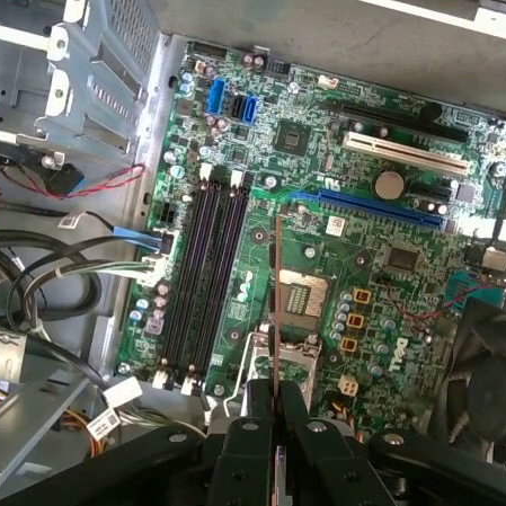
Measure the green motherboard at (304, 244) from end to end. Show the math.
True size ≈ 23.6 cm
Opposite edges: (151, 205), (468, 286)
Size in pixels = sqrt((468 - 151)^2 + (286 - 205)^2) = 327 px
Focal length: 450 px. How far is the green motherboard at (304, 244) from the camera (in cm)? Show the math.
Depth = focal length * true size / size in pixels = 450 * 23.6 / 327 = 32.5 cm
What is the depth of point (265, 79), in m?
0.305
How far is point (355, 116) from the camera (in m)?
0.305
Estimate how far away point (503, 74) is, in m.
0.253
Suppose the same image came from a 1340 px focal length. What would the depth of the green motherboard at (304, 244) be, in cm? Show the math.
Depth = focal length * true size / size in pixels = 1340 * 23.6 / 327 = 96.7 cm
